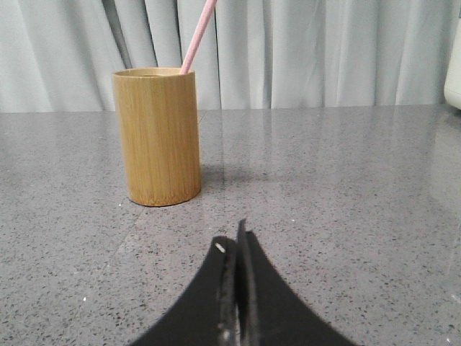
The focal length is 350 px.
**Is the bamboo cylinder left or right of the gripper, and by how much? Answer in millimetres. No need to be exact.**
Relative to the jaws, the side-to-side position of the bamboo cylinder is 71 millimeters to the left.

**In this image, is the chopstick less than 500 millimeters from the tips of the fingers? Answer yes or no.**
Yes

**Robot, how far forward along the tool axis is the bamboo cylinder from your fingertips? Answer in millimetres. No need to be exact.**
The forward offset of the bamboo cylinder from the gripper's fingertips along the gripper's axis is 227 millimeters.

